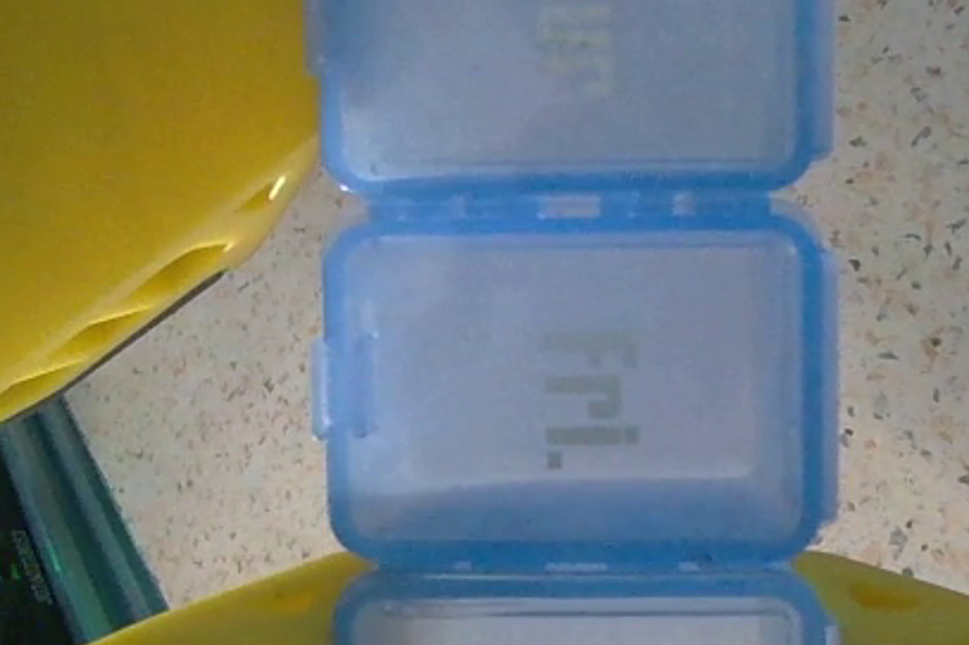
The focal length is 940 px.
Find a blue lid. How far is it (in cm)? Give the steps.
Location: (586, 10)
Endpoints: (321, 14), (826, 7)
Size in pixels = √((826 - 321)² + (14 - 7)²) = 505 px
Physical size ≈ 3.9 cm
Distance = focal length · physical size / size in pixels = 940 · 3.9 / 505 = 7.3 cm
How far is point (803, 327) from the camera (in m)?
0.07
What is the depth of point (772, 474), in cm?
7.0
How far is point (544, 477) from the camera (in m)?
0.07
